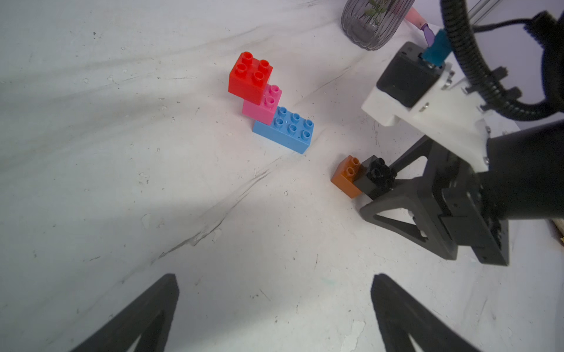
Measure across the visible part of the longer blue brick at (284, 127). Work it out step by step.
Actual span: about 3.6 cm
Edges: (278, 142), (291, 112)
Span in the image = sqrt((291 - 278)^2 + (142 - 112)^2) = 33 px
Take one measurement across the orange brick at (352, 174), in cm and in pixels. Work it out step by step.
Actual span: about 3.3 cm
Edges: (341, 189), (361, 165)
Span in the image = sqrt((361 - 341)^2 + (189 - 165)^2) = 31 px
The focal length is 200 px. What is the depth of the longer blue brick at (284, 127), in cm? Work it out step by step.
Distance from the camera = focal length * actual span / span in the image = 200 * 3.6 / 33 = 21.8 cm
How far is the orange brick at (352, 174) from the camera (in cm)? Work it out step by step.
Distance from the camera = focal length * actual span / span in the image = 200 * 3.3 / 31 = 21.3 cm
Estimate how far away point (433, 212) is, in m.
0.14
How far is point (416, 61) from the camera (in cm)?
12.9
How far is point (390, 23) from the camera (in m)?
0.35
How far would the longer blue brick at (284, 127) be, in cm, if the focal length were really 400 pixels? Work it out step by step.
Distance from the camera = focal length * actual span / span in the image = 400 * 3.6 / 33 = 43.6 cm
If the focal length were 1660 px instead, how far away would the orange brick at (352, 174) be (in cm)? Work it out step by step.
Distance from the camera = focal length * actual span / span in the image = 1660 * 3.3 / 31 = 176.7 cm
